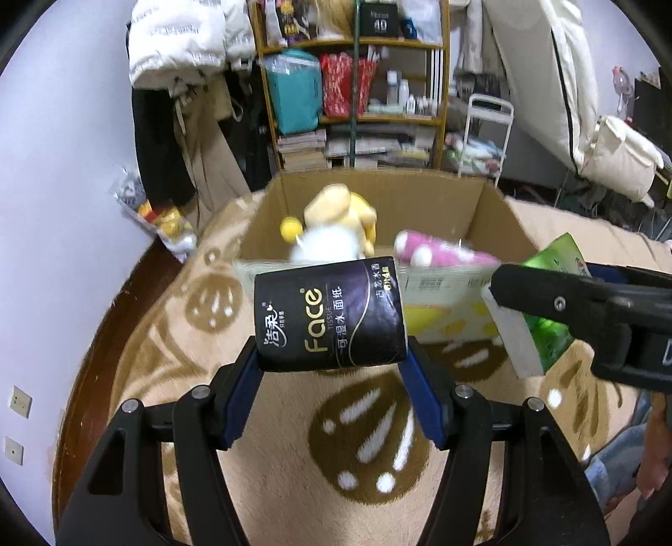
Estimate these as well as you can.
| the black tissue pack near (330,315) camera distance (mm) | 104 |
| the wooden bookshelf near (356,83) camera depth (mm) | 703 |
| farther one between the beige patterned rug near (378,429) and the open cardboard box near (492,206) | open cardboard box |
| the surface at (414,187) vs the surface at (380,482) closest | surface at (380,482) |
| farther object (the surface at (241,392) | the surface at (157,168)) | surface at (157,168) |
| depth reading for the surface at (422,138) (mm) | 951 |
